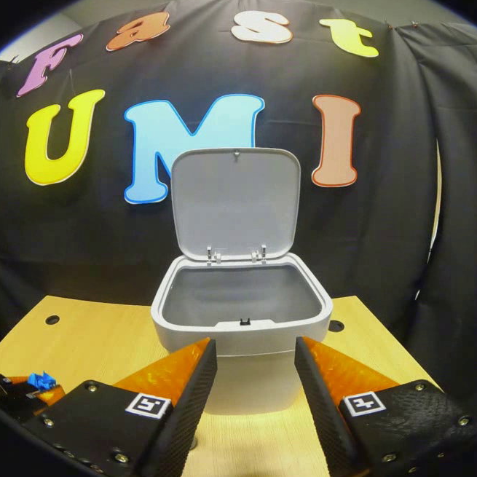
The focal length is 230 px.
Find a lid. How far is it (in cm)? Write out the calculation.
Pixel: (234, 183)
Opposite edges: (172, 204), (297, 204)
Apparent size = 297 - 172 = 125 px
True size ≈ 18.5 cm
Depth = focal length × true size / apparent size = 230 × 18.5 / 125 = 34.0 cm
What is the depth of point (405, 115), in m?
0.50
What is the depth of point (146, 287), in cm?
59.5
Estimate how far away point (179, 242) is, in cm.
34.9
